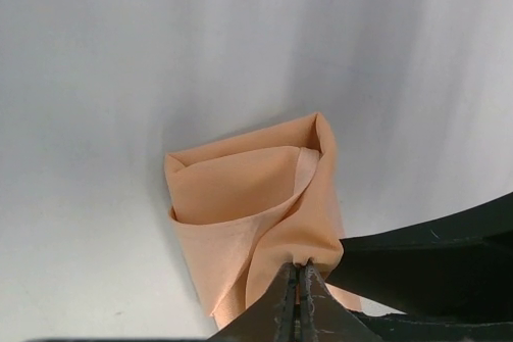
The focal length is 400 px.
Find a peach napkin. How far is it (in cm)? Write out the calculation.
Pixel: (255, 207)
Endpoints: (181, 244), (336, 201)
Size in pixels = sqrt((336 - 181)^2 + (244 - 201)^2) = 161 px
Physical size ≈ 6.5 cm
Distance = focal length * physical size / size in pixels = 400 * 6.5 / 161 = 16.1 cm
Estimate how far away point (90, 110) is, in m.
0.138
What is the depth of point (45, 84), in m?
0.128
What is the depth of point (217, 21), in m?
0.152
